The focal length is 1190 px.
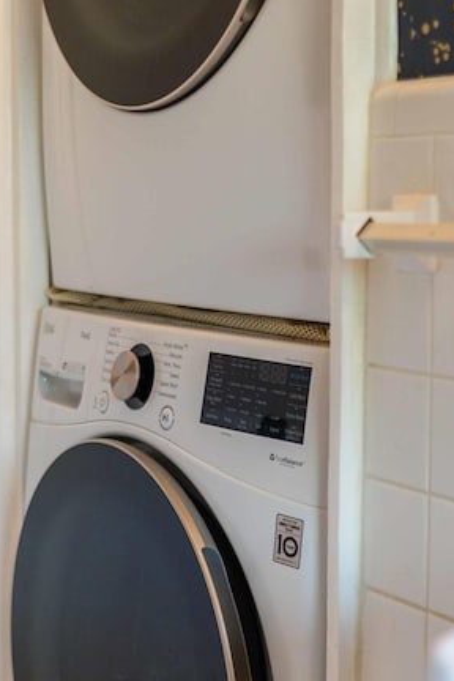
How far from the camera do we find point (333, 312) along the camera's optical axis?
112 cm

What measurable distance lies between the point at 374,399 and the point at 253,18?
42 centimetres

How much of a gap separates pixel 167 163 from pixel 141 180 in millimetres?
66

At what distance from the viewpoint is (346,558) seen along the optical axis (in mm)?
1126

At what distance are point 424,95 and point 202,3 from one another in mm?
331

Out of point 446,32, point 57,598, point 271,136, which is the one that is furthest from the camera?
point 57,598

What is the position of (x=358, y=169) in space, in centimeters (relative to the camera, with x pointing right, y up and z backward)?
(12, 16, -109)

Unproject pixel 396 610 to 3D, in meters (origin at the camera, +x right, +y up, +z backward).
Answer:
(0.15, -0.24, -1.09)

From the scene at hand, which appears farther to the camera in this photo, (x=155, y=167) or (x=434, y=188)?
(x=155, y=167)

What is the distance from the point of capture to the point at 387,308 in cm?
109

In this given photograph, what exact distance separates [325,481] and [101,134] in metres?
0.60

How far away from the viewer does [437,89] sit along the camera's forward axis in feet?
3.36

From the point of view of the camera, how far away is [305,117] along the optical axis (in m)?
1.18

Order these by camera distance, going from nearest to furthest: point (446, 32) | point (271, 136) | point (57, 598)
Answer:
point (446, 32) → point (271, 136) → point (57, 598)

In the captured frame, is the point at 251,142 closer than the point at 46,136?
Yes

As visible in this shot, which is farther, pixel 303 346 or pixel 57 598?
pixel 57 598

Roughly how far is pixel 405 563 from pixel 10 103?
0.93 meters

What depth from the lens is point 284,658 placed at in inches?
47.3

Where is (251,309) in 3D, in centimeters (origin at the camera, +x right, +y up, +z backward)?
(3, 3, -128)

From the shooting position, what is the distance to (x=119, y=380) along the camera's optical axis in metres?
1.43

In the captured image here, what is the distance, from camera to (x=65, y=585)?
4.92 feet

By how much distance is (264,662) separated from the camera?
1.22 meters

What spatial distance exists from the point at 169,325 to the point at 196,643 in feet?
1.23
